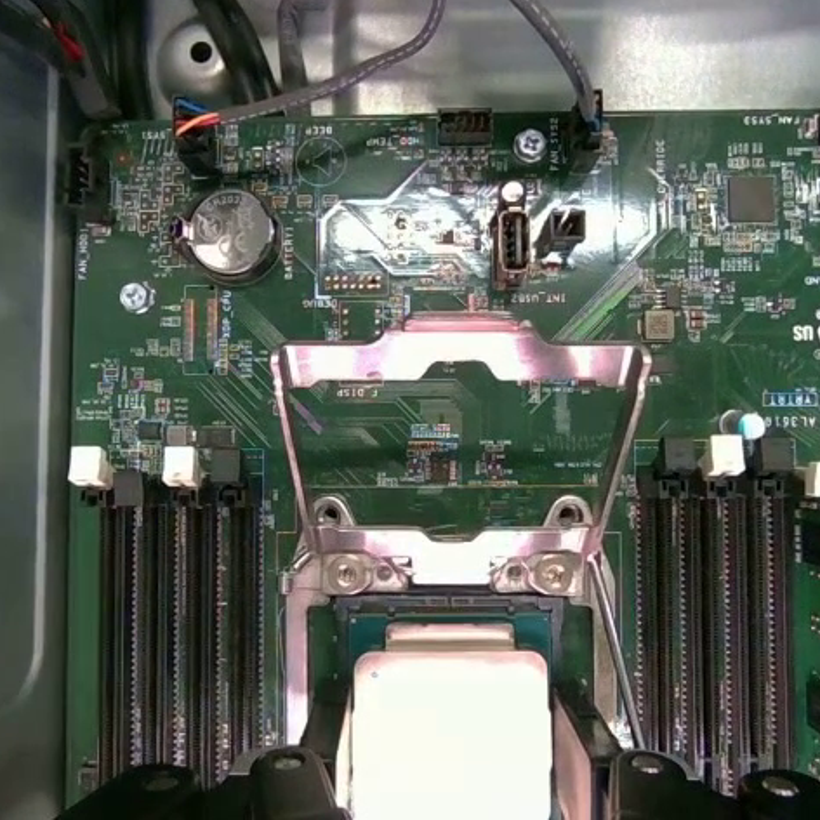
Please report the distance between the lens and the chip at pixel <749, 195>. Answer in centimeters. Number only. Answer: 16.1
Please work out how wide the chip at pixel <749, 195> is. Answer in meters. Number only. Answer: 0.011
